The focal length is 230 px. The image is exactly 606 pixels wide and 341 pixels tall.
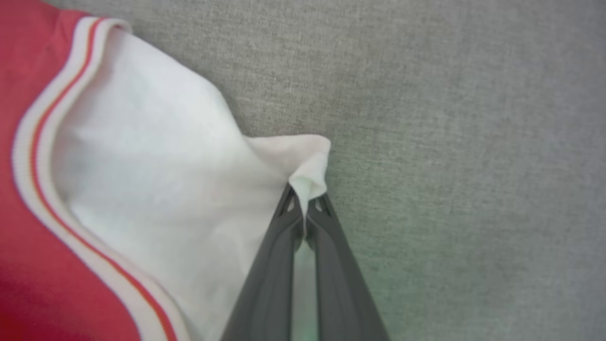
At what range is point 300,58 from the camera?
9.1 centimetres

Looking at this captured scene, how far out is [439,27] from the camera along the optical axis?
9.5cm

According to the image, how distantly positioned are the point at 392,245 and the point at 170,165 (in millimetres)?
96

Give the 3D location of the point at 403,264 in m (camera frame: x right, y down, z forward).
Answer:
(0.045, 0.043, 0.101)

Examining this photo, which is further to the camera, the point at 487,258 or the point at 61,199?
the point at 487,258

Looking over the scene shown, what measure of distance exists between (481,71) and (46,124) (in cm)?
17.4

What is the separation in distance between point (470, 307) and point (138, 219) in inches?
6.00

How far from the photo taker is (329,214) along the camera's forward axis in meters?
0.079

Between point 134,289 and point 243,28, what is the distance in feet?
0.363

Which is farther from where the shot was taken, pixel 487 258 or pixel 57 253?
pixel 487 258

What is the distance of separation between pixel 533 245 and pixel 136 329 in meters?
0.183

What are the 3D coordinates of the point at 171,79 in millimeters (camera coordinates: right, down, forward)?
(-47, -32, 83)

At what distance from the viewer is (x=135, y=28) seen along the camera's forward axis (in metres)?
0.085

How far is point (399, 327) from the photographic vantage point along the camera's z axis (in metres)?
0.105

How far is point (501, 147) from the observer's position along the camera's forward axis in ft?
0.332

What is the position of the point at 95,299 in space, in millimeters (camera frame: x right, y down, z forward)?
(-82, 53, 87)

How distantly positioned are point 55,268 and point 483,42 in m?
0.201

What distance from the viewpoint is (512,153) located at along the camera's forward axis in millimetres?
102

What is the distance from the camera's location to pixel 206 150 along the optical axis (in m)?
0.084

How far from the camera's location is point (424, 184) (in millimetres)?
99
